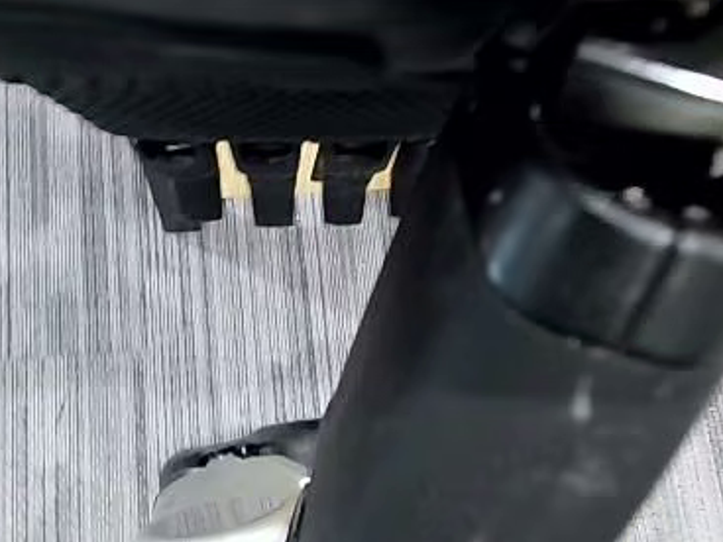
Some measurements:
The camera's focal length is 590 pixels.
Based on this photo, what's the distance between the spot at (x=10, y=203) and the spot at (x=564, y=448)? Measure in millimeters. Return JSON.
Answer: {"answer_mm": 700}
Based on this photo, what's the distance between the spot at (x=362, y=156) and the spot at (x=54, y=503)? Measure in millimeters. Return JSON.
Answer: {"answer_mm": 585}
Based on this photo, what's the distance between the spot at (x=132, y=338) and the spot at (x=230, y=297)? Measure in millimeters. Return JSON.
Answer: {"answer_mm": 112}
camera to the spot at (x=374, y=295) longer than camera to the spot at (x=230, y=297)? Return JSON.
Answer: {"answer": false}
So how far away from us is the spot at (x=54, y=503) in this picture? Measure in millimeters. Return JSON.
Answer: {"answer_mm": 555}
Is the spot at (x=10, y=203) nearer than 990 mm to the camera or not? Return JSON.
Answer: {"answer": true}
